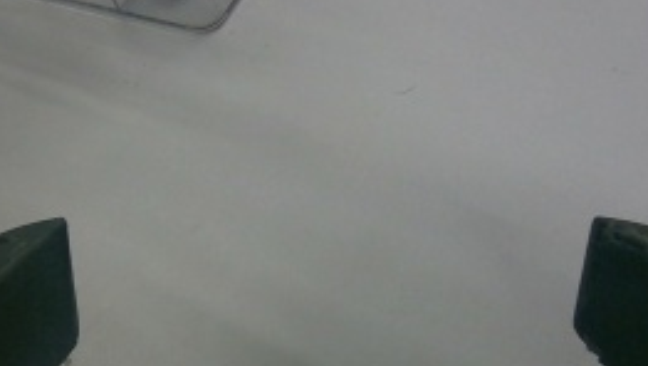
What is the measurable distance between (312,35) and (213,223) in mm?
78

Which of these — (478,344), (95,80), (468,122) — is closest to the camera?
(478,344)

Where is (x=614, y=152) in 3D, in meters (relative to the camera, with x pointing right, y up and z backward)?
(0.080, 0.008, -0.157)

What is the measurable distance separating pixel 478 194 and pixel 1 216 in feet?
0.489

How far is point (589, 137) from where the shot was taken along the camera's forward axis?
6.31 inches

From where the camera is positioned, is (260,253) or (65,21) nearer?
(260,253)

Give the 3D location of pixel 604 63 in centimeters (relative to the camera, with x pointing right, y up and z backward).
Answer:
(8.5, 3.6, -17.3)

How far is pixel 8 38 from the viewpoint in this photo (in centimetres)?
21.1

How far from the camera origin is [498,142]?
0.163 m

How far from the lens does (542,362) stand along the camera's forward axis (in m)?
0.130

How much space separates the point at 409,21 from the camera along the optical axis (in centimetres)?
19.1

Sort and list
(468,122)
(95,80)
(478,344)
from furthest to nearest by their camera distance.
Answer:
(95,80), (468,122), (478,344)

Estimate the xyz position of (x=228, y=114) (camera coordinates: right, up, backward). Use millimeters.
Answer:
(-32, 23, -178)

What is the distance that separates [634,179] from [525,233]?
34 millimetres

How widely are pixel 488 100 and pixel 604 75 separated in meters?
0.035

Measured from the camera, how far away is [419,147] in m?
0.164

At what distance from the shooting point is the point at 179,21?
7.96 inches

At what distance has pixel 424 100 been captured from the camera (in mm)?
173

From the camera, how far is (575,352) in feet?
0.429

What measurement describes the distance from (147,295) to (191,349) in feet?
0.071

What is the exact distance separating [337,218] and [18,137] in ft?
0.391

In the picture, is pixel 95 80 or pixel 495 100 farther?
pixel 95 80

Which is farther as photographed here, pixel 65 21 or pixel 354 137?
pixel 65 21
